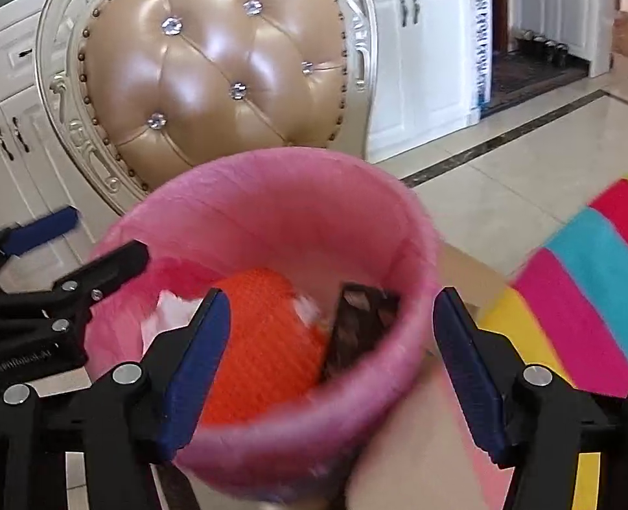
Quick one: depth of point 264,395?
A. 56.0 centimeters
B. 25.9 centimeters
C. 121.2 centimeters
B.
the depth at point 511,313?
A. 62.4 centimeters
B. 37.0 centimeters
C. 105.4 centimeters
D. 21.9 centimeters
D.
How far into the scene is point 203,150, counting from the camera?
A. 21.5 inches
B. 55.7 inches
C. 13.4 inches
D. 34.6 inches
A.
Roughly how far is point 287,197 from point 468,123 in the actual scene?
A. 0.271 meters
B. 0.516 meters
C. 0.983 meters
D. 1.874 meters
D.
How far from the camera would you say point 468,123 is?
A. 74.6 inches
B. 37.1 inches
A.
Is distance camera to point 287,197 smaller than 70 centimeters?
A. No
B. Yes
B.
